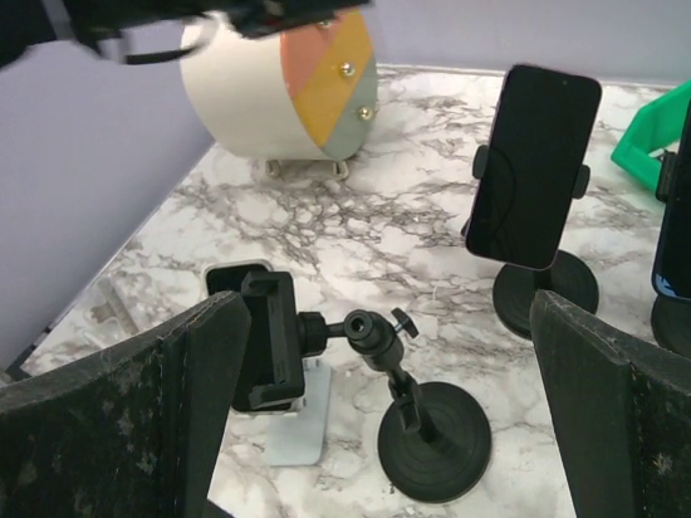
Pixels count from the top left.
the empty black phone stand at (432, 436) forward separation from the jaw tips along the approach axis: 0.078 m
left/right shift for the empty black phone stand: 0.033 m to the right
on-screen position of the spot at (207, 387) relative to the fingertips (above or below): below
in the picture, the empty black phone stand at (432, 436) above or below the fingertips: below
